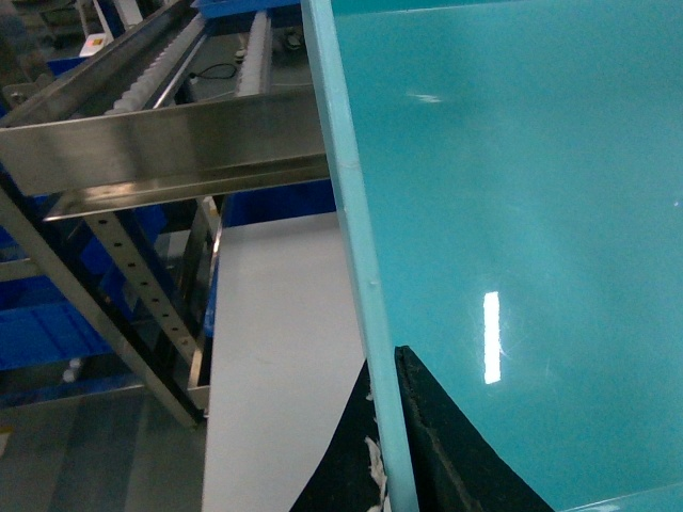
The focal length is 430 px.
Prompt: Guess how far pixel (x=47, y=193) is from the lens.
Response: ~456 millimetres

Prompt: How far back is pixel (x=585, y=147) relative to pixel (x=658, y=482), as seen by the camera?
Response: ~36 millimetres

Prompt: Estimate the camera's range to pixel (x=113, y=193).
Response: ~493 millimetres

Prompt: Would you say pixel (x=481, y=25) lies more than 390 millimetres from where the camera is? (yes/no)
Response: No

